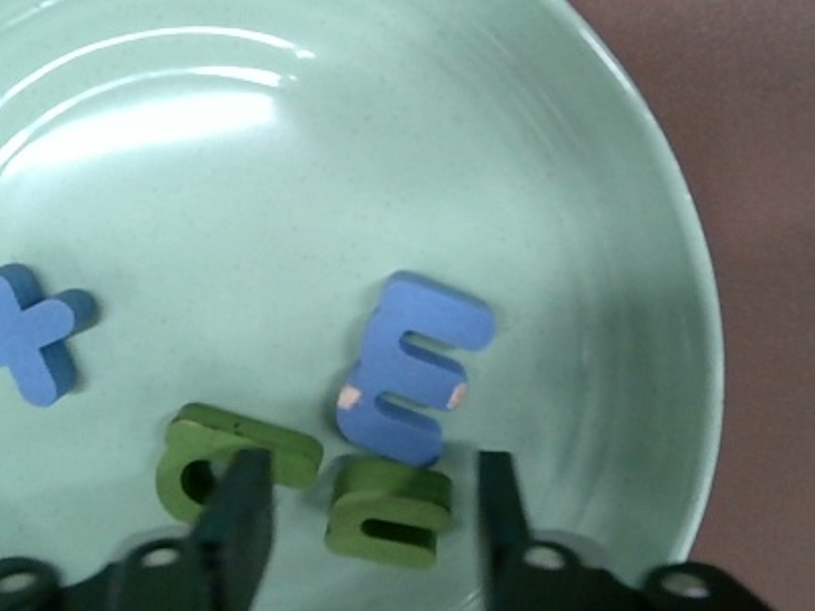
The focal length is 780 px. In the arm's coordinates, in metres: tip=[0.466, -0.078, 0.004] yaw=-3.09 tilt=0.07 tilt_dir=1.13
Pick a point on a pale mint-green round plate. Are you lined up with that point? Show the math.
Pale mint-green round plate: at (208, 75)
Spot straight below the gripper: (370, 521)
Offset right in the picture ≈ -0.030 m
Offset up in the picture ≈ 0.094 m
Picture right, in the arm's axes = (cos(yaw), sin(yaw)) = (cos(-3.09), sin(-3.09)) = (-0.999, -0.052)
Picture up, in the arm's axes = (-sin(yaw), cos(yaw)) = (0.052, -0.999)
Move = offset right × picture right + offset up × picture up = -0.030 × (-0.999, -0.052) + 0.094 × (0.052, -0.999) = (0.035, -0.092) m
Target = tip + move = (0.466, -0.078) + (0.035, -0.092) = (0.501, -0.170) m
Distance to move = √(0.035² + (-0.092)²) = 0.098 m
Lined up (within 0.02 m)? 0.098 ≥ 0.02, so no
